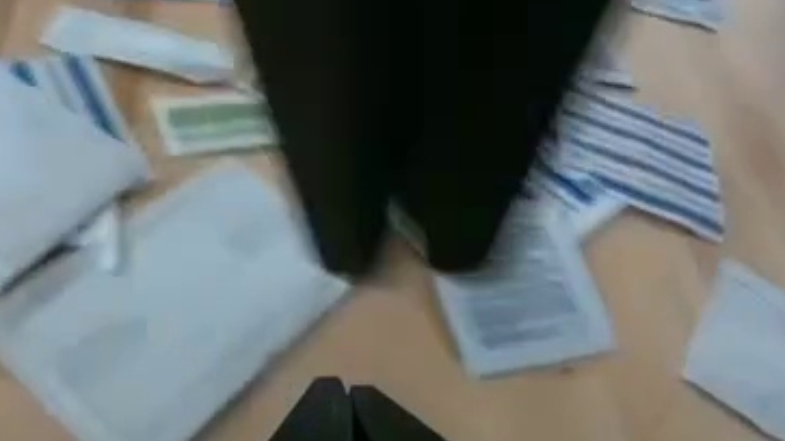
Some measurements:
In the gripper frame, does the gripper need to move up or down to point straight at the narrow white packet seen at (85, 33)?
Up
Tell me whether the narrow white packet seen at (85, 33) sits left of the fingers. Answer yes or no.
Yes
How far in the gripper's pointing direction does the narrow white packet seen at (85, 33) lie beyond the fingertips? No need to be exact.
0.14 metres
